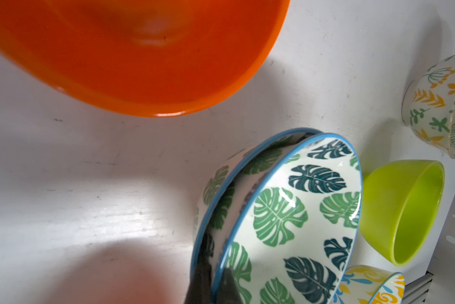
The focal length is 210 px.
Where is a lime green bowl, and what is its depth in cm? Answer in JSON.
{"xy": [403, 187], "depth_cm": 20.1}
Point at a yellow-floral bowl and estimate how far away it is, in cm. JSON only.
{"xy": [365, 303], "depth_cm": 22.2}
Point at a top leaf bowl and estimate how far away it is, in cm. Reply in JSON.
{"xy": [290, 240], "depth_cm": 16.1}
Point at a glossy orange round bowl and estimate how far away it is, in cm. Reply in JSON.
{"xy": [146, 43], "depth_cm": 10.1}
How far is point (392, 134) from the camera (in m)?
0.278
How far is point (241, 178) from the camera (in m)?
0.091
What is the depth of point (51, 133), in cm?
10.3
